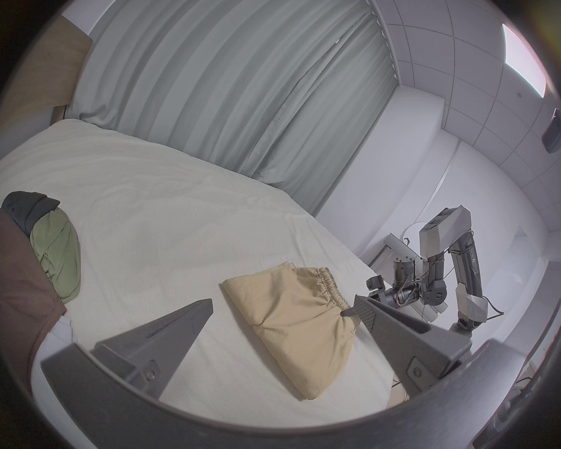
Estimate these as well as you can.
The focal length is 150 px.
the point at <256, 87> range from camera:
85.1 cm
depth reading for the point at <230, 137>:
102.9 cm
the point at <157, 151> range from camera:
61.7 cm
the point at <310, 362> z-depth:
17.3 cm
